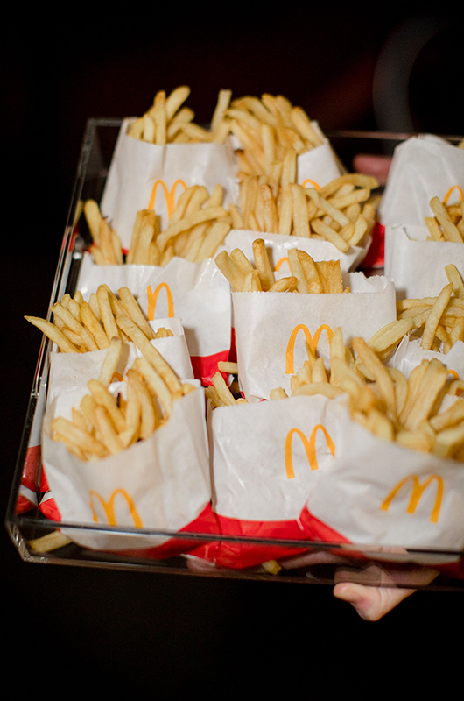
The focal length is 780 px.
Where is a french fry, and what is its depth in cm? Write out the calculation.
Position in the image: (151, 354)
Edges: (120, 315), (181, 395)
Apparent span = sqrt((181 - 120)**2 + (395 - 315)**2) = 101 px
Real span ~ 6.6 cm
Distance = focal length * real span / apparent span = 780 * 6.6 / 101 = 51.0 cm
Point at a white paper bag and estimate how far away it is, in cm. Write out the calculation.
Position in the image: (266, 475)
Edges: (231, 566), (296, 398)
Apparent span = sqrt((296 - 231)**2 + (566 - 398)**2) = 180 px
Real span ~ 11.9 cm
Distance = focal length * real span / apparent span = 780 * 11.9 / 180 = 51.6 cm
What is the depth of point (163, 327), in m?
0.550
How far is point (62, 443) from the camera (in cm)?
48.0
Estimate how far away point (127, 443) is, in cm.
47.4
